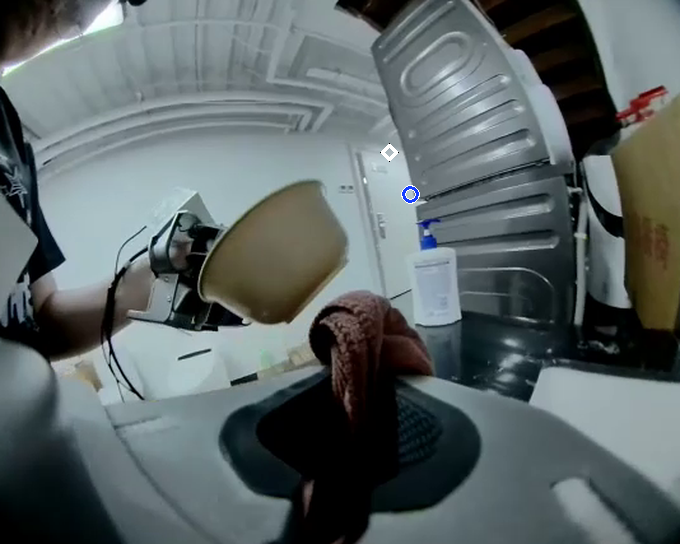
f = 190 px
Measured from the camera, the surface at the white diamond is 2.5 m away.
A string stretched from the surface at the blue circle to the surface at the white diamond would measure 0.7 m.
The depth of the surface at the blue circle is 2.7 m.
